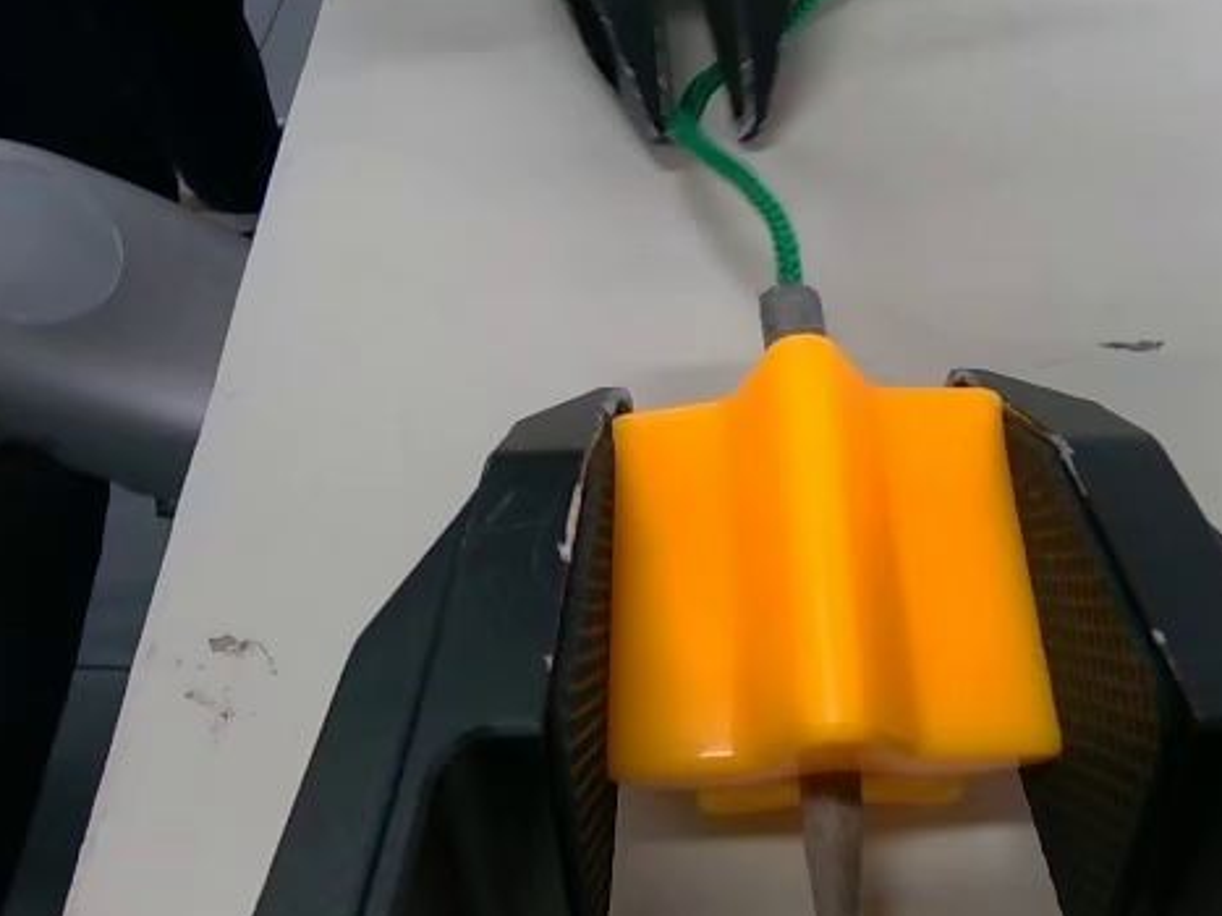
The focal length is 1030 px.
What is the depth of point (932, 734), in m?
0.072
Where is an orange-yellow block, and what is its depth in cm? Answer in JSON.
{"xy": [828, 595], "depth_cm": 7.2}
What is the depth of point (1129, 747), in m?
0.063
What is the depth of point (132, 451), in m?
0.316
